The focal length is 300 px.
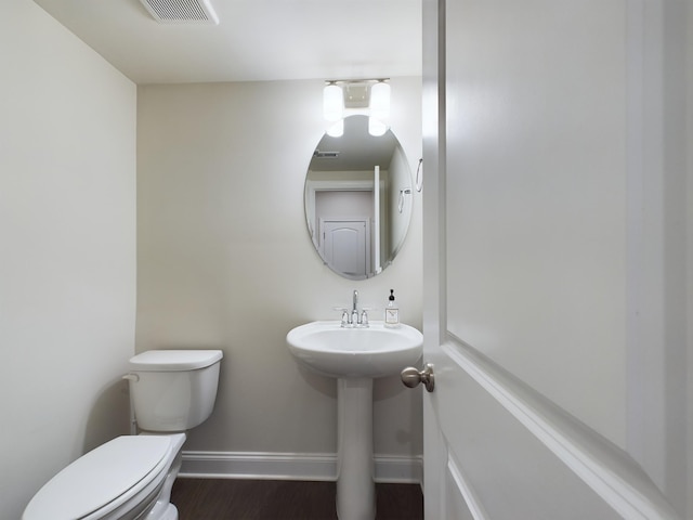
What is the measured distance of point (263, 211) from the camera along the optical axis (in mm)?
1639

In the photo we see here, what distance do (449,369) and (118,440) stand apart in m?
1.41

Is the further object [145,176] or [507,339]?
[145,176]

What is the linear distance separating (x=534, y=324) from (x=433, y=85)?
0.54 metres

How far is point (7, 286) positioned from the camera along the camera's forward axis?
1.06 m

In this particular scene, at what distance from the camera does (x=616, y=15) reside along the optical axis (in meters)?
0.21

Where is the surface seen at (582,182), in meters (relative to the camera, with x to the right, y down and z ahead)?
(0.20, -0.06, 0.25)

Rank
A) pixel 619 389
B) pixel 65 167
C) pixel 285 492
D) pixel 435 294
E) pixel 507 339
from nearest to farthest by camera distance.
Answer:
pixel 619 389, pixel 507 339, pixel 435 294, pixel 65 167, pixel 285 492

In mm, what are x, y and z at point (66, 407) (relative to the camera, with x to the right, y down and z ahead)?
(-1188, 627, 1266)

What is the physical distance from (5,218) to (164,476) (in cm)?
108

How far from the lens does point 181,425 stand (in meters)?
1.42

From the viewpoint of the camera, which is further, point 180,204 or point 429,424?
point 180,204

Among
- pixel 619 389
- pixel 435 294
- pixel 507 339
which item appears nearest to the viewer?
pixel 619 389

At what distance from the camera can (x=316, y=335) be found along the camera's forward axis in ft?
4.78

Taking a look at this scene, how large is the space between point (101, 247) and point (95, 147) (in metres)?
0.47

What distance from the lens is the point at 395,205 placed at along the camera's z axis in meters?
1.63

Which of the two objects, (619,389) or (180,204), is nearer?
(619,389)

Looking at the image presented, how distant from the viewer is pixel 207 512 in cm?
138

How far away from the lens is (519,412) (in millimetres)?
340

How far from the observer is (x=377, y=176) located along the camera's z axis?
164 centimetres

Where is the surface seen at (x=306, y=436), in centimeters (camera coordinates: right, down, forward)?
(-21, 95, 161)

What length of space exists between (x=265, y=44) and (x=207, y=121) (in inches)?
21.1

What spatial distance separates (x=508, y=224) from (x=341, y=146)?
1.42 m
